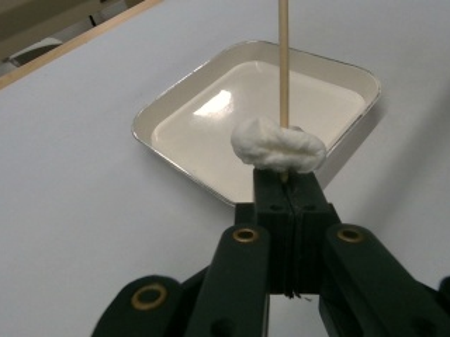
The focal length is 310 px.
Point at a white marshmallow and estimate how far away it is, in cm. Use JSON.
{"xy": [272, 148], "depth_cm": 9.8}
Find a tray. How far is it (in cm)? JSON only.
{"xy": [227, 93], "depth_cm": 27.1}
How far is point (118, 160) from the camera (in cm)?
24.2
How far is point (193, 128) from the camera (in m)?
0.25
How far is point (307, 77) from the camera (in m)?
0.27
